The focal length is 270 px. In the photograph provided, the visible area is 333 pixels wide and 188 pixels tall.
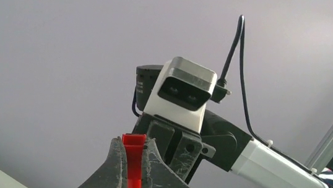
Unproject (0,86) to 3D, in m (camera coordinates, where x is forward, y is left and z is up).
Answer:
(0.689, 0.457, 0.021)

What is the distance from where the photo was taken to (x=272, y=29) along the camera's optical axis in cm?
72.4

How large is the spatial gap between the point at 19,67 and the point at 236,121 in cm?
60.0

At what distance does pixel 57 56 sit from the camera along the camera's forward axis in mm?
696

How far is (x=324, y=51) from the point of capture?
732 millimetres

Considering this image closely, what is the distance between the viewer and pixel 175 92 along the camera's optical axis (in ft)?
0.775

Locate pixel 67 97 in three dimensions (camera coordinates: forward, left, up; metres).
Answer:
(0.701, 0.271, -0.009)

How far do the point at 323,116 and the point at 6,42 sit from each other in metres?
0.869

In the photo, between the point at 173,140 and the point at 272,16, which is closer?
the point at 173,140

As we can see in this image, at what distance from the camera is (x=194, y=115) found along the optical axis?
0.818 feet

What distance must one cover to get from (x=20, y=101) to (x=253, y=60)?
635 millimetres

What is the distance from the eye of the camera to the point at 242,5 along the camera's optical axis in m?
0.718

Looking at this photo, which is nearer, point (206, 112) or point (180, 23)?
point (206, 112)

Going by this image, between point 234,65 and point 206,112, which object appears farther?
point 234,65

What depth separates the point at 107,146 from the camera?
71.0cm

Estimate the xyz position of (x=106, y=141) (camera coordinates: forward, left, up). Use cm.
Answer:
(71.0, 16.5, -13.0)

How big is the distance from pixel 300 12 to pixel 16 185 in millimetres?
848

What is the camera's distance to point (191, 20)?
2.338 ft

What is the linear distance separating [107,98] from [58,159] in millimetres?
219

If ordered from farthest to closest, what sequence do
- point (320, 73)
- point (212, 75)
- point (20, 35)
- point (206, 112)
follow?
point (320, 73)
point (20, 35)
point (206, 112)
point (212, 75)

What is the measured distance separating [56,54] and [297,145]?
2.266 ft

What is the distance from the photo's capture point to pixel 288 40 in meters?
0.727

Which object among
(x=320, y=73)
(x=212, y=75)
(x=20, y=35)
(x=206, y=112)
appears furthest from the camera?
(x=320, y=73)
